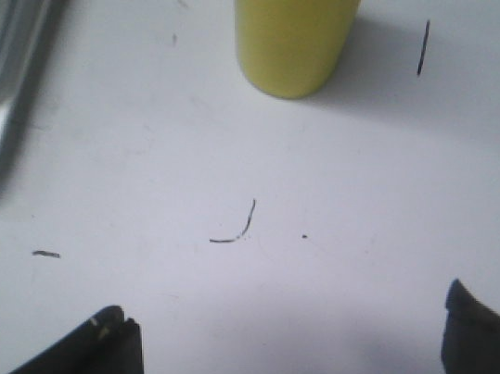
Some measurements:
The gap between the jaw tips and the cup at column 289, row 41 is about sixteen centimetres.
